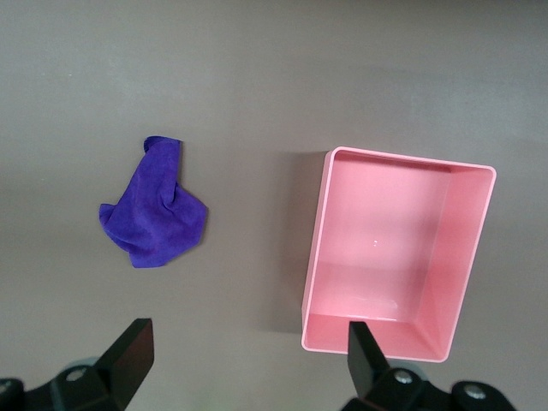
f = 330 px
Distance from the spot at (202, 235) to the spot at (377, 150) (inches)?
About 13.2in.
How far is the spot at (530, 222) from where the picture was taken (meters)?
0.590m or so.
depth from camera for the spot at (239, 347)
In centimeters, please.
Roughly 63.0cm from the viewpoint.
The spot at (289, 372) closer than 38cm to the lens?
no
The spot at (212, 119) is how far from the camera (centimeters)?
About 54.4cm from the camera.
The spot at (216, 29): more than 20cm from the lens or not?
yes
